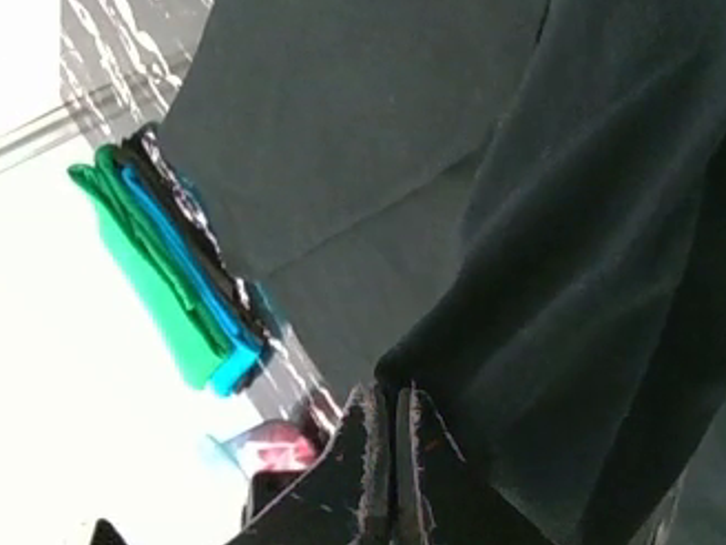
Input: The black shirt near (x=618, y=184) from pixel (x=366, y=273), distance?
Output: 299 mm
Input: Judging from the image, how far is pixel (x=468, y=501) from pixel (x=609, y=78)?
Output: 119 mm
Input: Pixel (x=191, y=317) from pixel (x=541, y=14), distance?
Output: 545 mm
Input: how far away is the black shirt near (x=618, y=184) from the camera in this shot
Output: 173 mm
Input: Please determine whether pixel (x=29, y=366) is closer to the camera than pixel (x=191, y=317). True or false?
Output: false
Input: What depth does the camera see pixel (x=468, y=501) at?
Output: 92 mm
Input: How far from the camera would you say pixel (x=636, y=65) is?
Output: 180 mm
